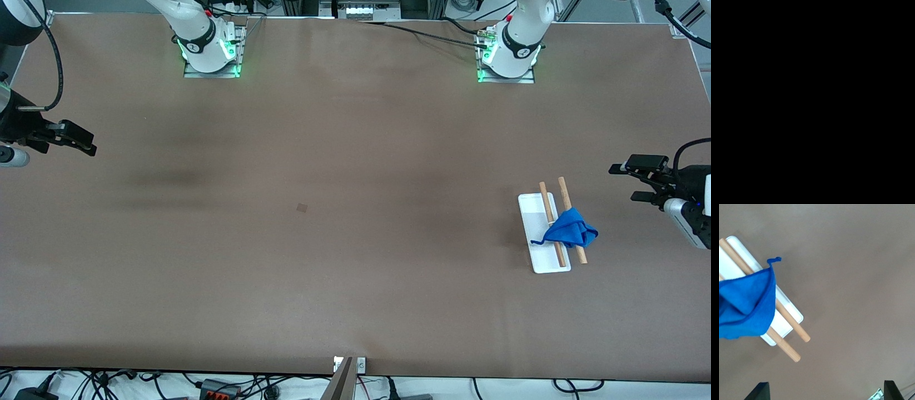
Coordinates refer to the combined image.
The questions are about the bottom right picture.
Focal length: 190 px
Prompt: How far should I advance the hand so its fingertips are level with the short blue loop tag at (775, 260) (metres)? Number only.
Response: 0.276

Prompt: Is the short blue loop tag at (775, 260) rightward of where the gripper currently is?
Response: no

